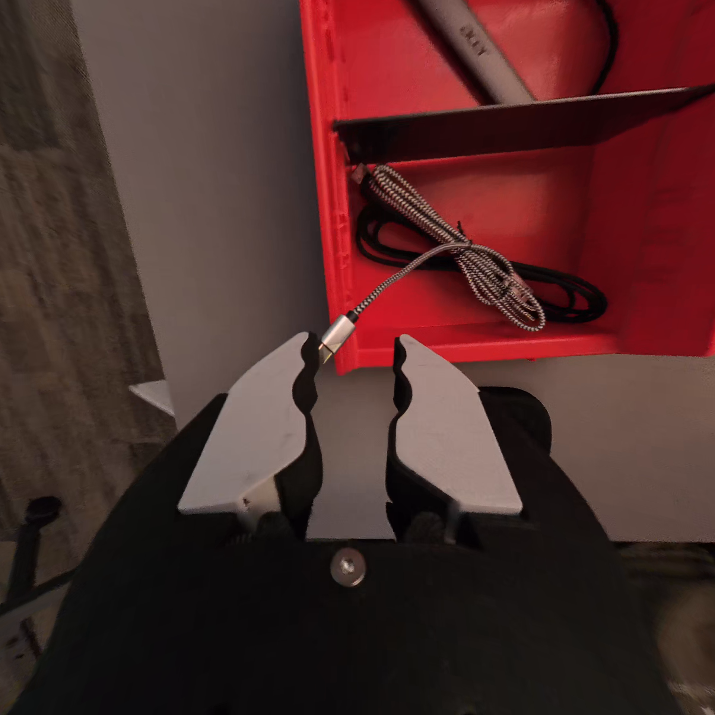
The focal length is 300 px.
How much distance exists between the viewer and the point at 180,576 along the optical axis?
49 mm

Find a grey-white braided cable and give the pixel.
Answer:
(456, 247)

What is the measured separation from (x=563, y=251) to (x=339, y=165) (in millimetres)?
194

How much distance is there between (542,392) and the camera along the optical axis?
0.286 m

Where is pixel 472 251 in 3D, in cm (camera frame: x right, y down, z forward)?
(8.4, -7.8, 22.0)

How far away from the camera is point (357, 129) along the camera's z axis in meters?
0.165

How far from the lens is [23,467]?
1.278 metres

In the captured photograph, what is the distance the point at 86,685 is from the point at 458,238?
247mm

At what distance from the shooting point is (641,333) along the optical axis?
204 mm

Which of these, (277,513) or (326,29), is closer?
(277,513)

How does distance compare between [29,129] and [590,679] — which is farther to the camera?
[29,129]

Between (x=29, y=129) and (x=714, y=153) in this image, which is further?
(x=29, y=129)

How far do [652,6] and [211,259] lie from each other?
339 millimetres

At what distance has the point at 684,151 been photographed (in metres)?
0.171

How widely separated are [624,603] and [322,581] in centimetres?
4.9

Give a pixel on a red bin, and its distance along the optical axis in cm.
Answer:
(483,348), 22.5 cm

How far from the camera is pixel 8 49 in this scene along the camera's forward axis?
83.6cm

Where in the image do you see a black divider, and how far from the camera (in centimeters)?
(522, 127), 18.5 centimeters

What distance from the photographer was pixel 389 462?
0.073m

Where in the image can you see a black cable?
(561, 297)

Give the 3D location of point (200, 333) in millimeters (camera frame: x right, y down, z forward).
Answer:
(-148, -23, 283)
